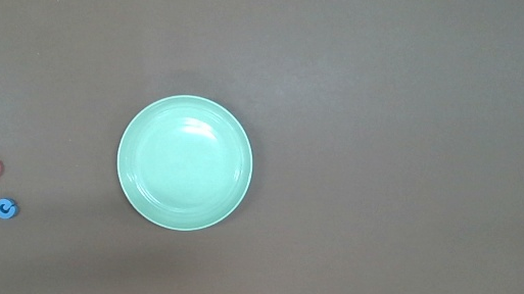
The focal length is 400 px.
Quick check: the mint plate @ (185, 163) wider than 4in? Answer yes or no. Yes.
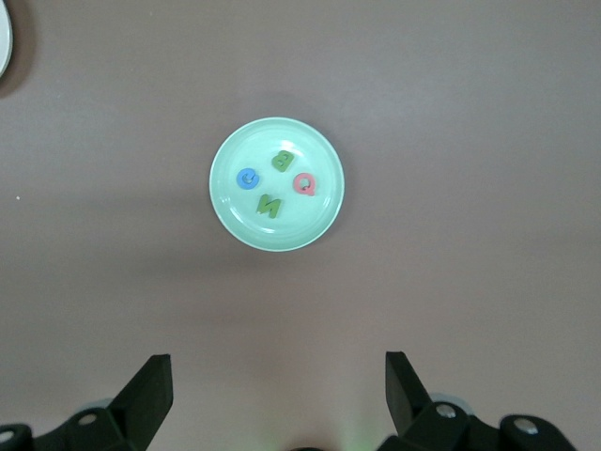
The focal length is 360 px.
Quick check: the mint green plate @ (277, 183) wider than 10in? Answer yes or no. No.
